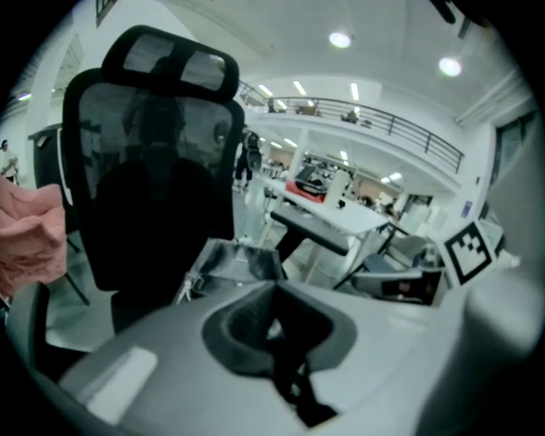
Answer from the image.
the point at column 251, row 261 vs the point at column 289, row 124 nearer camera: The point at column 251, row 261
the point at column 367, row 117 z-depth: 283.0 cm
closer to camera (the point at column 281, row 190 vs the point at column 199, row 123): The point at column 199, row 123
